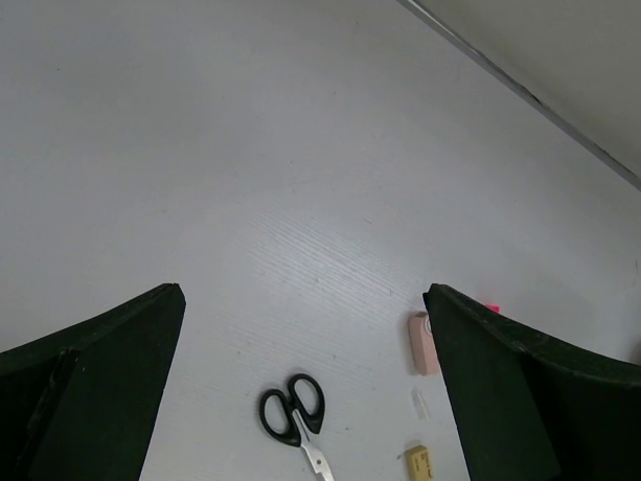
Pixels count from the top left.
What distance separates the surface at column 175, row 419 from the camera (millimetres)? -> 354
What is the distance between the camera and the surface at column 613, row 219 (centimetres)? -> 60.6
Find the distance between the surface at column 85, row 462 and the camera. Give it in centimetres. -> 8.9
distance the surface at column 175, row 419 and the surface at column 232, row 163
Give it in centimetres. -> 24.1
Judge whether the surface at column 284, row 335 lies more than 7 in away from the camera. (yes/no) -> Yes.
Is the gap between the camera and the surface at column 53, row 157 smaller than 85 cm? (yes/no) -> Yes.
